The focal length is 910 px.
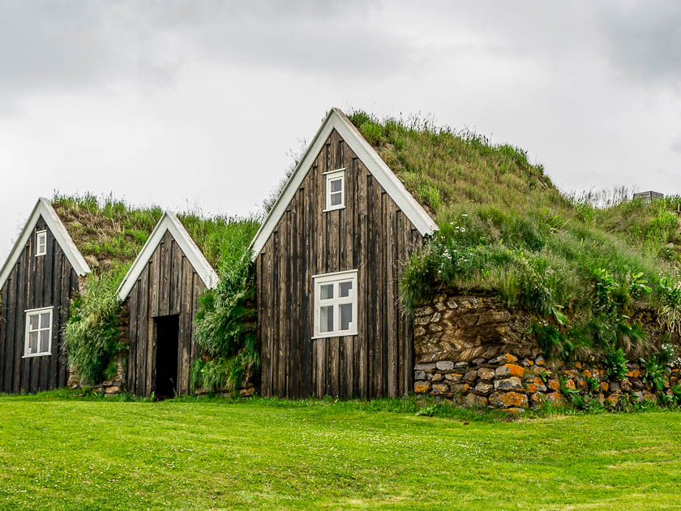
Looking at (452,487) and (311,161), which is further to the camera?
(311,161)

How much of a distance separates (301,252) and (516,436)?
779cm

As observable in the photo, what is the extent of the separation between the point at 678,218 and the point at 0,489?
19.7 meters

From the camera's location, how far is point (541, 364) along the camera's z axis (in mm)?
14960

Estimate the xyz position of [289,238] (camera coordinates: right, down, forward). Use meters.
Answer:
(-1.10, -0.37, 19.36)

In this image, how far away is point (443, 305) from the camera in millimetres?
15600

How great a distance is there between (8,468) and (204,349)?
11.3 m

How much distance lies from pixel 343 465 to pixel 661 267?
12.0 m

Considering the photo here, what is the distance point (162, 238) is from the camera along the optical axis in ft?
71.3

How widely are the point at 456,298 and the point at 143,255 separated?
955 cm

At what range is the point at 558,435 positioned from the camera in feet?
40.6

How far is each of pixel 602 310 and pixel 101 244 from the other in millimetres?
14984

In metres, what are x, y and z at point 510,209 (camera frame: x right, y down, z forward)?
(3.51, -0.95, 18.68)

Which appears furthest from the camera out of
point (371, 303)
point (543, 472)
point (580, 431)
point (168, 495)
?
point (371, 303)

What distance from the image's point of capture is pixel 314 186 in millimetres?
19131

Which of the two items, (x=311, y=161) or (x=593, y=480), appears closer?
(x=593, y=480)

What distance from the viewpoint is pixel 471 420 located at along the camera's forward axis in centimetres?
1444

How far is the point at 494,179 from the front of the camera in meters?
21.8

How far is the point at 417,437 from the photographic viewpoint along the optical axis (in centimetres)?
1240

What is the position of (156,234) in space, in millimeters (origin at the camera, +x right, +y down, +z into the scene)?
(-4440, -498, 21858)

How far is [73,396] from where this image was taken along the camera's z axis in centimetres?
2228

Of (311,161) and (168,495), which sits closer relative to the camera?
(168,495)

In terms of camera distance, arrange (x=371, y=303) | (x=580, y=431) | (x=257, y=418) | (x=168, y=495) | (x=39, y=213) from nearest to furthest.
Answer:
(x=168, y=495) → (x=580, y=431) → (x=257, y=418) → (x=371, y=303) → (x=39, y=213)
